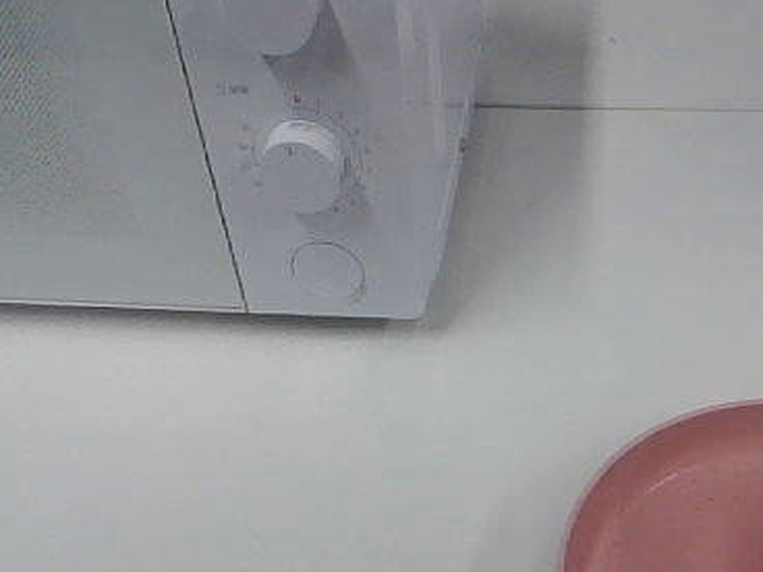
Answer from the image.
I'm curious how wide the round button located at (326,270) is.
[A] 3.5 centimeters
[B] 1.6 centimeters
A
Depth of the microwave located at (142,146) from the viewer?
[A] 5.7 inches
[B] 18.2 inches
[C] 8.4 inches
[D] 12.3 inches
B
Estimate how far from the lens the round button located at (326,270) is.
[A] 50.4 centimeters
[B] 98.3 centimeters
A
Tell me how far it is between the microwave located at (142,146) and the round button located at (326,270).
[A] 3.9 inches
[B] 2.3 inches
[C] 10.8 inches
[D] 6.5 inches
A
